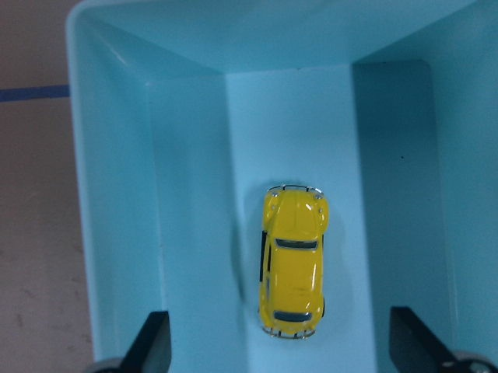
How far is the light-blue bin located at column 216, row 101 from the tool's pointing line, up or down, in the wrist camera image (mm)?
114 mm up
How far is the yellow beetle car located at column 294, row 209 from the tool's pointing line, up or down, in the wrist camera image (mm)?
34 mm up
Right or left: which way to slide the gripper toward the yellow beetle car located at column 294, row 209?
right
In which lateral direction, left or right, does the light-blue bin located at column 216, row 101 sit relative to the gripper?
left
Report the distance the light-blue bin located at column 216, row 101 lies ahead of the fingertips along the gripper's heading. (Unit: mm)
roughly 133 mm
